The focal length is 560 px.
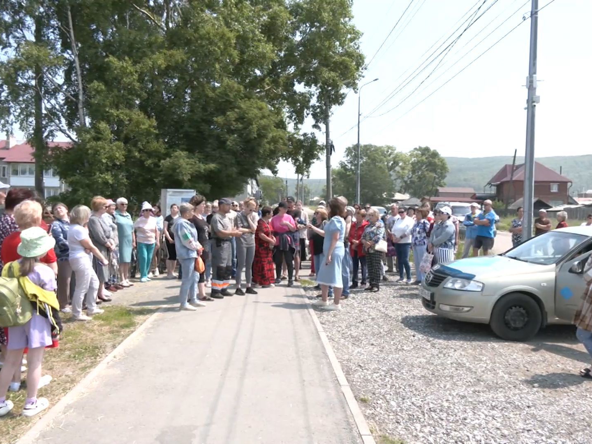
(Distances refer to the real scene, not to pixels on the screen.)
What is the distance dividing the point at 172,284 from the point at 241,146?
13.1 meters

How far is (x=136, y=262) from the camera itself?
1399 cm

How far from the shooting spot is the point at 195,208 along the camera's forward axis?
33.2ft

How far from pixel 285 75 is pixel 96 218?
21.3 m

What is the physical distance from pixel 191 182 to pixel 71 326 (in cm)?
1590

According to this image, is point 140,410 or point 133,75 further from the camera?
point 133,75

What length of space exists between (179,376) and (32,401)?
1.53 metres

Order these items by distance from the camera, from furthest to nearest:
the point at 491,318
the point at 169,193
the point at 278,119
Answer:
the point at 278,119 → the point at 169,193 → the point at 491,318

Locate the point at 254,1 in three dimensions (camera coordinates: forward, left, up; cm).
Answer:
(2847, 210, 1116)

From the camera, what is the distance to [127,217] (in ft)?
40.0

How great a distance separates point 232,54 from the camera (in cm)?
2435

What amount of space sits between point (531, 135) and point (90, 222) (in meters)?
10.2

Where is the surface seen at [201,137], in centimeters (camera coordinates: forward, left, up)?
(2519, 420, 375)

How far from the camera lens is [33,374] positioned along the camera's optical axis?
188 inches

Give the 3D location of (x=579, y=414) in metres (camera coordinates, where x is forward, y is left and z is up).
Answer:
(5.39, -2.75, -1.86)

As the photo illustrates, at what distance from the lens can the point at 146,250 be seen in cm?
1309

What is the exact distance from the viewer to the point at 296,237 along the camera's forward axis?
1286 centimetres

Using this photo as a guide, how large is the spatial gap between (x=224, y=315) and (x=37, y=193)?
3846mm

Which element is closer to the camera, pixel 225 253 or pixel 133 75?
pixel 225 253

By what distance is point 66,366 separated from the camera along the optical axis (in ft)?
20.7

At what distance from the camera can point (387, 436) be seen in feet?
15.5

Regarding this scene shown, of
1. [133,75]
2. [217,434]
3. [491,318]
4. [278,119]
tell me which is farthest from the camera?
[278,119]
